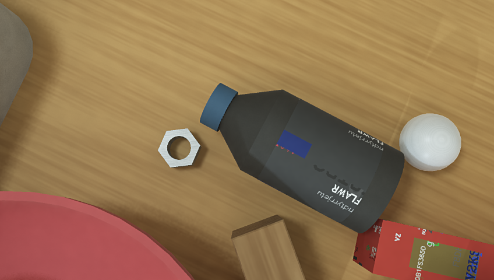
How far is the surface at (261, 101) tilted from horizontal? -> 45°
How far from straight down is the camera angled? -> 6°
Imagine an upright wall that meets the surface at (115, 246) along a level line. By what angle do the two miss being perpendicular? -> 49°
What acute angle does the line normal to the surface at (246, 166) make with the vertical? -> 65°
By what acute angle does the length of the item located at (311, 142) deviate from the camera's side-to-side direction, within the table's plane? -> 28°
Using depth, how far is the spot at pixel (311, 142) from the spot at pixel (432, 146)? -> 3 in
